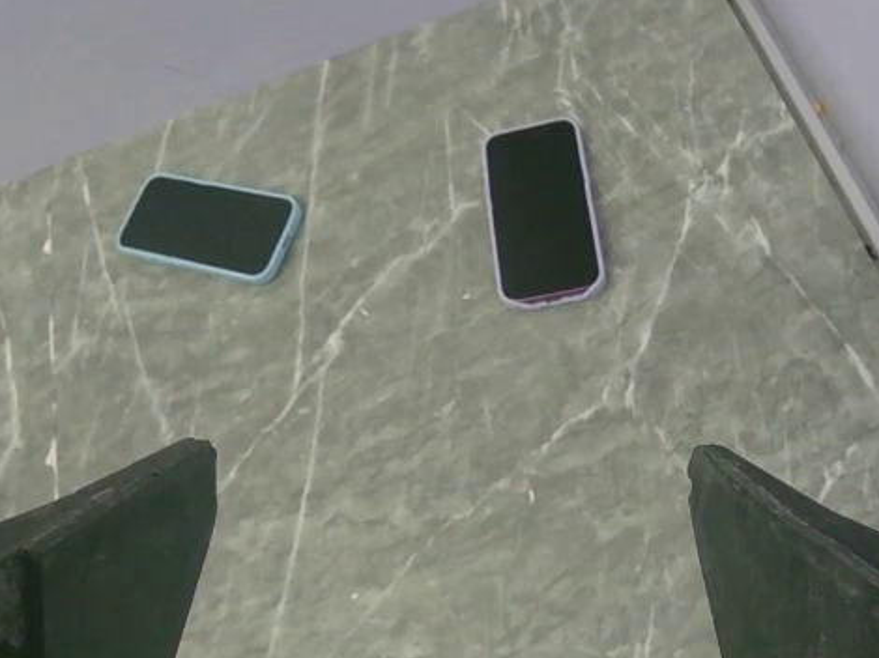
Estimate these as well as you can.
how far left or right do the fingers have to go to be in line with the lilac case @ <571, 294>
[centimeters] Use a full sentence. Lining my fingers up with the lilac case @ <571, 294> takes a sideways move of 6.9 cm right.
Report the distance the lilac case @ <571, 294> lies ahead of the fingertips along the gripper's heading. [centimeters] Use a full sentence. Ignoring sideways offset, the lilac case @ <571, 294> is ahead of the fingertips along the approach axis by 31.3 cm.
